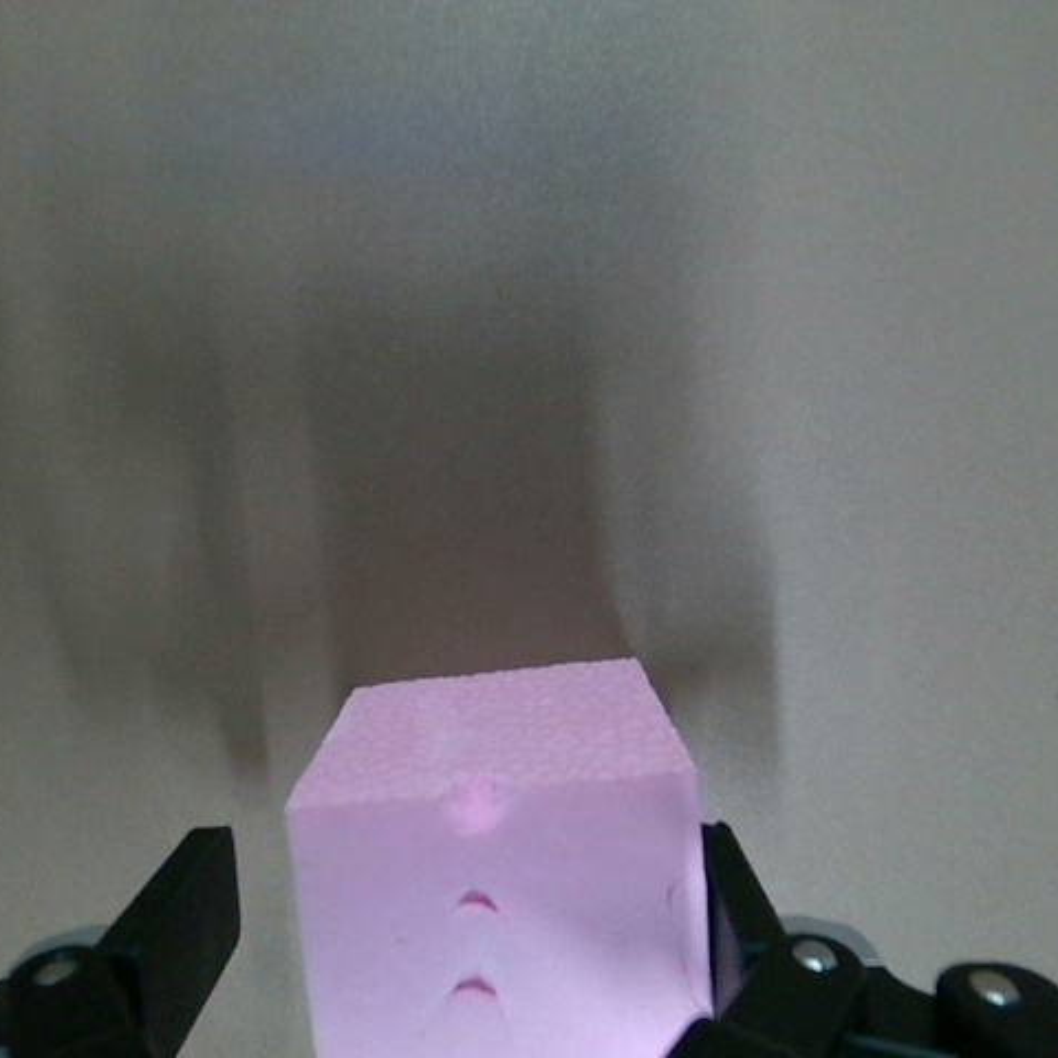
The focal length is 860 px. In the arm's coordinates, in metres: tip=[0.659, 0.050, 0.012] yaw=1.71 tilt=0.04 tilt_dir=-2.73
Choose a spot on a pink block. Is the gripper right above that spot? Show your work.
Pink block: pixel (494, 884)
Where the gripper would land: (462, 842)
Offset right in the picture ≈ 0.008 m
Offset up in the picture ≈ 0.011 m, after correcting for the viewing angle (in raw pixels, the point is below the landing spot)
Picture right, in the arm's axes = (cos(yaw), sin(yaw)) = (cos(1.71), sin(1.71)) = (-0.139, 0.990)
Picture up, in the arm's axes = (-sin(yaw), cos(yaw)) = (-0.990, -0.139)
Move = offset right × picture right + offset up × picture up = 0.008 × (-0.139, 0.990) + 0.011 × (-0.990, -0.139) = (-0.012, 0.006) m
Goal = tip + move = (0.659, 0.050) + (-0.012, 0.006) = (0.647, 0.056) m
Distance to move = √((-0.012)² + 0.006²) = 0.013 m
Lined up (within 0.02 m)? 0.013 < 0.02, so yes
